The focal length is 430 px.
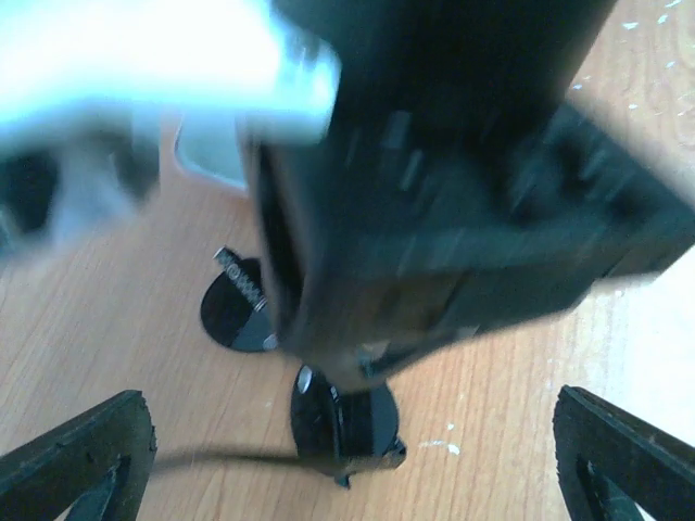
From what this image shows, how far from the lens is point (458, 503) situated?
0.641 feet

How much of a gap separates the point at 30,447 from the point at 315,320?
0.051 meters

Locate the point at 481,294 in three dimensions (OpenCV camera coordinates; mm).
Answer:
(19, 5, 59)

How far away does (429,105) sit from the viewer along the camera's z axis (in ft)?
0.207

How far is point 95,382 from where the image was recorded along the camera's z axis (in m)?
0.253

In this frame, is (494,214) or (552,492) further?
(552,492)

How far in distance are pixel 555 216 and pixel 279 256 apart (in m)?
0.045

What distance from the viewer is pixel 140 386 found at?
24.6 cm

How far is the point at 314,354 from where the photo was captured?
7.0cm

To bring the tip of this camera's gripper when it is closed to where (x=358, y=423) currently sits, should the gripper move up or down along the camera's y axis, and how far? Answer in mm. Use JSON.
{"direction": "down", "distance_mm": 45}

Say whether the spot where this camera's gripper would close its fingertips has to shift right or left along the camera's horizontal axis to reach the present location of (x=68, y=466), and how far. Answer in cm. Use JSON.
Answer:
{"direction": "left", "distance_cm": 4.6}

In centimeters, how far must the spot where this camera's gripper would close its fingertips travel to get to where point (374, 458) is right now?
12.8

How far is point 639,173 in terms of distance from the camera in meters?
0.073

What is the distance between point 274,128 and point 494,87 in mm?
35

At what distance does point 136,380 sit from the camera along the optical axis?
0.248 metres

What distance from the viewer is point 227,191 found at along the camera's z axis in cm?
27.7

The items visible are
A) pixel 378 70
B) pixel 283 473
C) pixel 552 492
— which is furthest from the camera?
pixel 283 473

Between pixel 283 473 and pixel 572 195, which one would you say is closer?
pixel 572 195

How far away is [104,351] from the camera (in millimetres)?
259

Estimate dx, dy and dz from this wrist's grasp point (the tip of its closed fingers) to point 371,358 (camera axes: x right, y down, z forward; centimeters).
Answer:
(0.7, -0.4, 3.8)

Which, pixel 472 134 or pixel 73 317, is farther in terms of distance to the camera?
pixel 73 317

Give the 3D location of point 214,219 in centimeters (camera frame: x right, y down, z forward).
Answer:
(-8.3, -2.7, 27.2)

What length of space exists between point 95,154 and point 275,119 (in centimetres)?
2.8

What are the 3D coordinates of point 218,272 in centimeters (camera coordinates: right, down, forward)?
(-7.6, 0.7, 25.9)

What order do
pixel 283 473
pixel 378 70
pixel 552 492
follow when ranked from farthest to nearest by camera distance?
pixel 283 473
pixel 552 492
pixel 378 70

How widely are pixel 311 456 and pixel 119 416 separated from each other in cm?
14.6

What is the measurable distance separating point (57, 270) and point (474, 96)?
31.1cm
